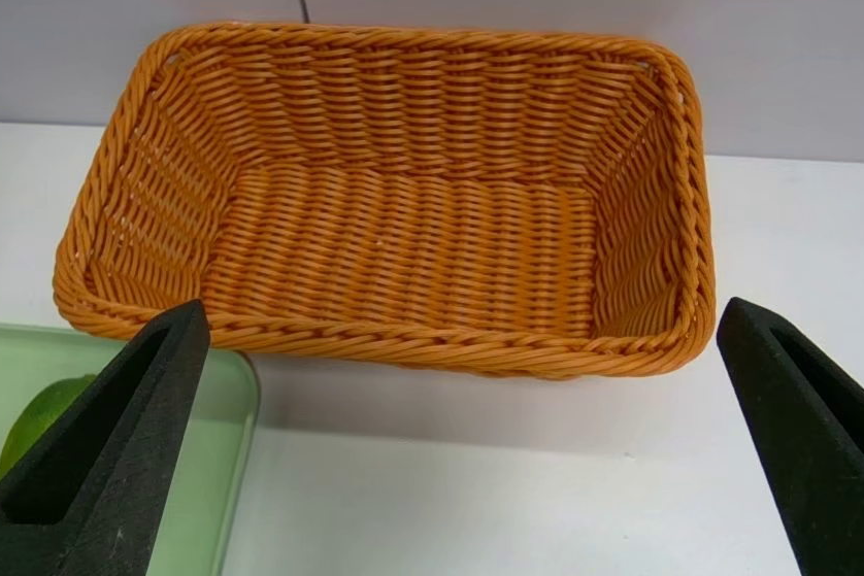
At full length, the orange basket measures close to 0.29 m.
